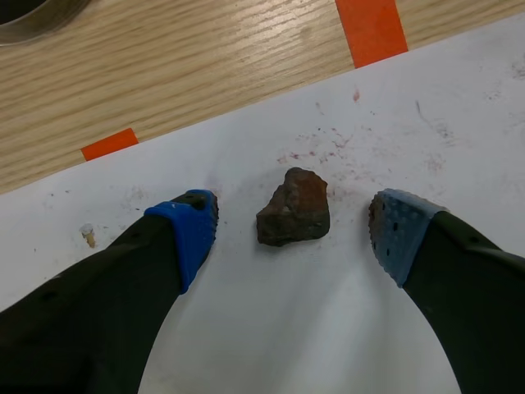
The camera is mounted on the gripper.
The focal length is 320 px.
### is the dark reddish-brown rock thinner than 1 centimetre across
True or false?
False.

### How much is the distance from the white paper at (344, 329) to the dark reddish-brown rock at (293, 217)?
5.7 centimetres.

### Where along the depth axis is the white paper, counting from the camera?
12.9 centimetres.

